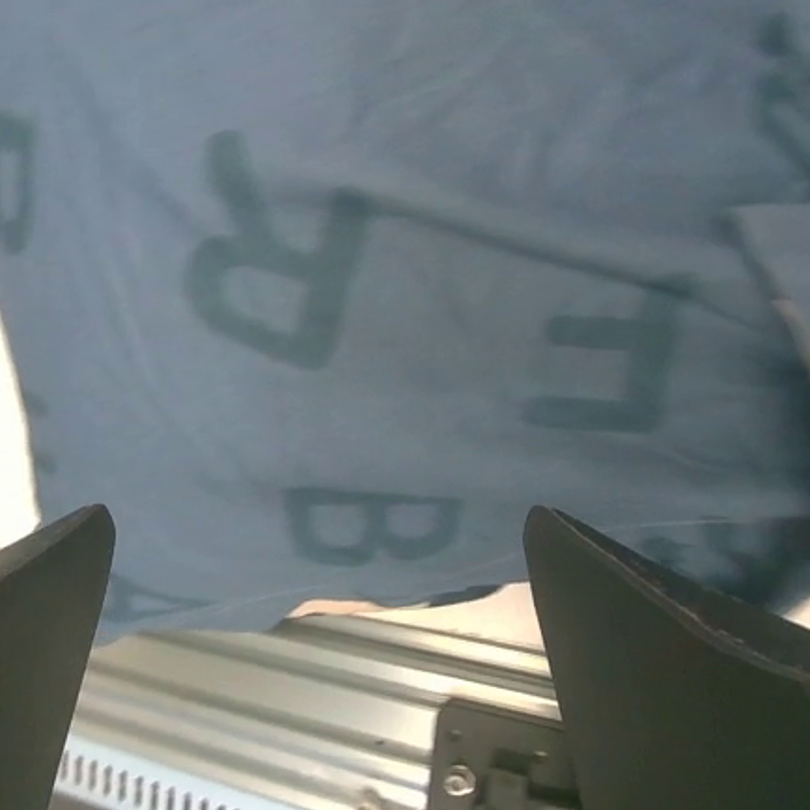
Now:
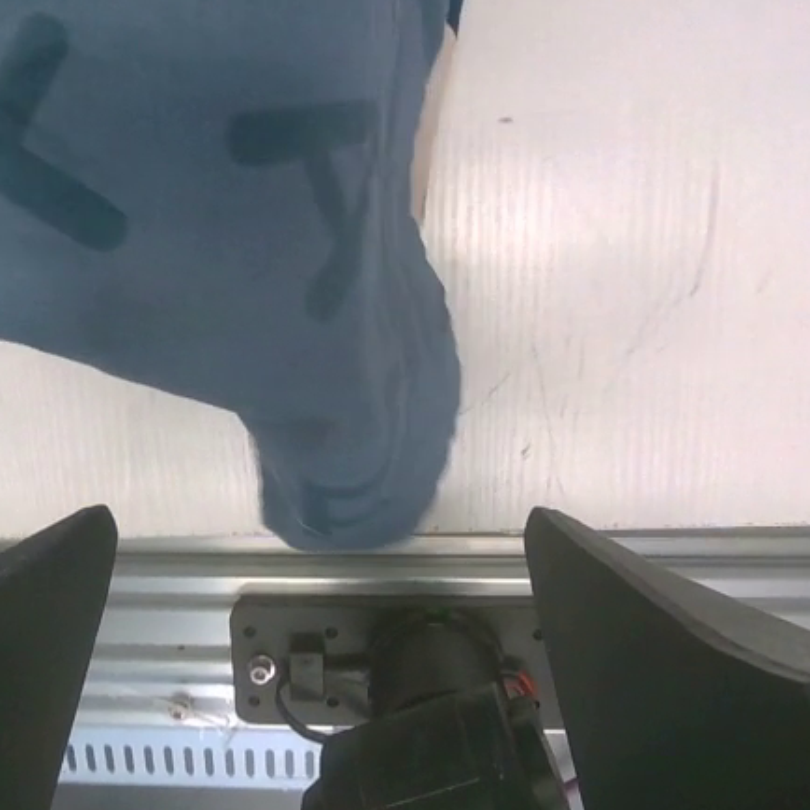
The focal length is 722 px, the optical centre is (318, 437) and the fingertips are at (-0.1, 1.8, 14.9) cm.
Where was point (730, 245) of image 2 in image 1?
out of view
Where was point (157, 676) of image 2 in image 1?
[350, 765]
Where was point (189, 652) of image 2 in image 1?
[387, 747]
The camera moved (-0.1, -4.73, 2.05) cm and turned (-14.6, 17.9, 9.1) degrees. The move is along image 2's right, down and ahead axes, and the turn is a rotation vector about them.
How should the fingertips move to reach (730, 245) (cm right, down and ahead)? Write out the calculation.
Same point in image 1: out of view, so can't triangulate
Depth by eye ≈ 30.0 cm
Right of the camera ≈ 17.4 cm
Down from the camera ≈ -8.1 cm
Offset = (right, down, depth) − fingertips = (17.4, -8.1, 30.0) − (-0.1, 1.8, 14.9) = (17.5, -9.9, 15.1) cm
Between the fingers? no
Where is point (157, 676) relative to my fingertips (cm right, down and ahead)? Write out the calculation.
Same point in image 1: (350, 765)
Lens distortion: small
Corrected for the turn = (350, 765) rotated by (14.6, -17.9, -9.1) degrees = (161, 576)
Parallax in y = 576 − 676 = -100 px
Pixels from centre = 576 − 437 = 139 px
Depth = (focal length × move down − pixels from centre × move ahead) ÷ parallax = (722 × (-4.73) − 139 × 2.05) ÷ (-100) = (-3415.06 − 284.95) ÷ (-100) = -3700.01 ÷ (-100) = 37.0 cm
Right of the camera = (x − centre x) × depth ÷ focal length = (157 − 318) × 37.0 ÷ 722 = -8.3 cm
Down from the camera = (y − centre y) × depth ÷ focal length = (676 − 437) × 37.0 ÷ 722 = 12.2 cm
Offset = (right, down, depth) − fingertips = (-8.3, 12.2, 37.0) − (-0.1, 1.8, 14.9) = (-8.2, 10.4, 22.1) cm
Between the fingers? no
